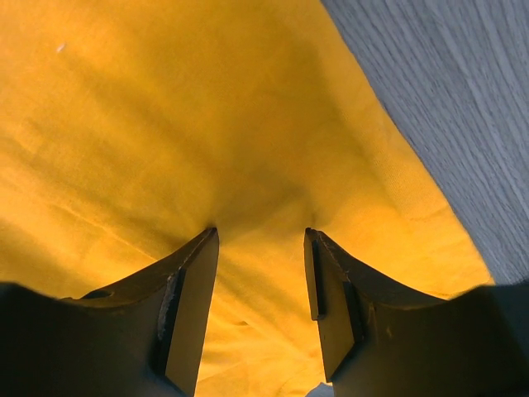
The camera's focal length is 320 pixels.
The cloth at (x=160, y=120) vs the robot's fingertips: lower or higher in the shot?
Higher
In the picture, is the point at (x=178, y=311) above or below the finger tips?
Below
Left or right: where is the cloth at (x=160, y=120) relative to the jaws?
Left
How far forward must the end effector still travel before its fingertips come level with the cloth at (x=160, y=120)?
1.4 centimeters
